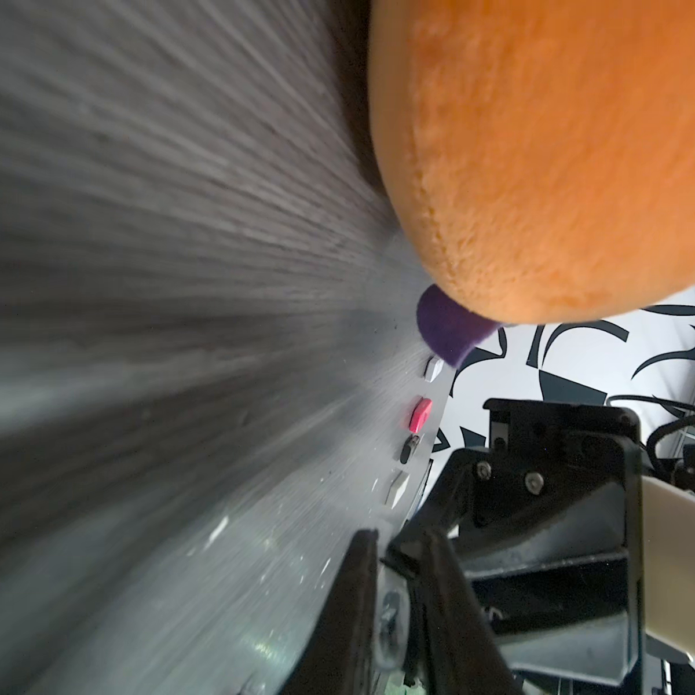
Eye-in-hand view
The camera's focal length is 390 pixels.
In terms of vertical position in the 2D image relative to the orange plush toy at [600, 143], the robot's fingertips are further down.
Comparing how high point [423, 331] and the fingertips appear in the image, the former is higher.
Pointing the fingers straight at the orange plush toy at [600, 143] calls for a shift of 30 millimetres to the right and 86 millimetres up.
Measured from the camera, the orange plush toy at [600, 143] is 57 millimetres away.
